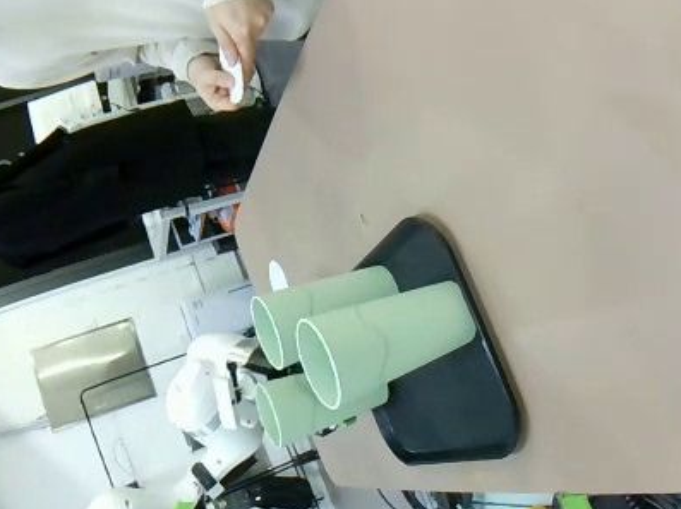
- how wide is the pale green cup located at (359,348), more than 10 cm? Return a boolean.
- false
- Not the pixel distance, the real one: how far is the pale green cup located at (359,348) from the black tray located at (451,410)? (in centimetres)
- ~20.6 cm
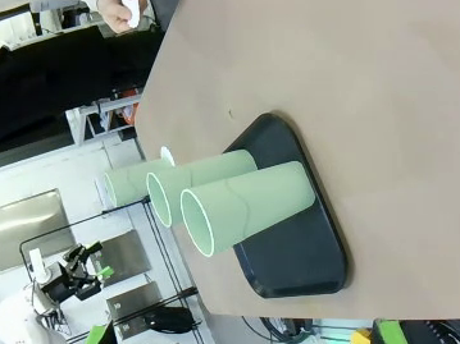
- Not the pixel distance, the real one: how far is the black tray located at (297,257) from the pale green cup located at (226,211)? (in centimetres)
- ~20.8 cm
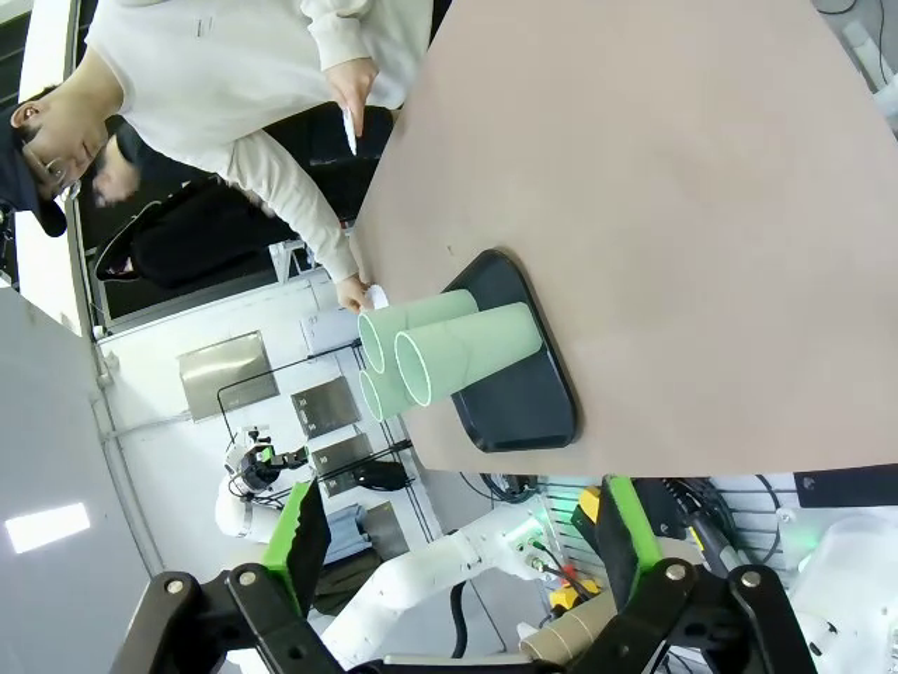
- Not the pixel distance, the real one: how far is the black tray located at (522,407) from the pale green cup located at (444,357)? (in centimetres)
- ~20.9 cm
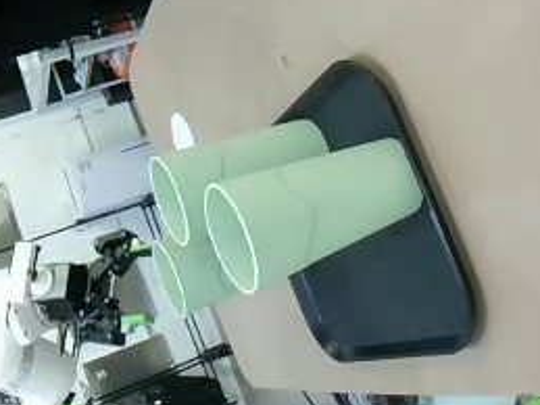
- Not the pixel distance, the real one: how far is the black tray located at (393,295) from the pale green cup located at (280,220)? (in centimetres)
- ~20.7 cm
